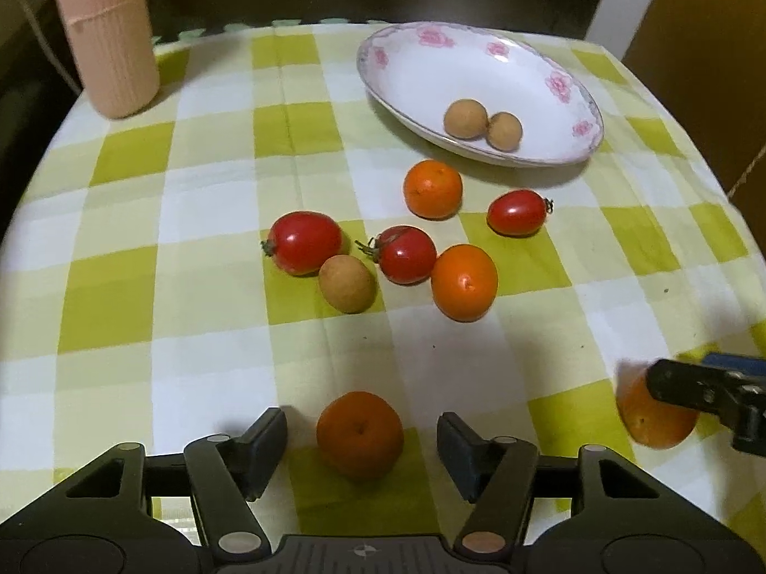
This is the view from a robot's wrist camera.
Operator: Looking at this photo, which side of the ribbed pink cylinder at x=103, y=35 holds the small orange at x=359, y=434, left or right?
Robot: right
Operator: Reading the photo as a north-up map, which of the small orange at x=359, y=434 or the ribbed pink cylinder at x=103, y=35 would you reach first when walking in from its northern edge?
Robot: the ribbed pink cylinder
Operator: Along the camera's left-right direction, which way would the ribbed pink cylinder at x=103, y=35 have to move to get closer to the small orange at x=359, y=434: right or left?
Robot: right
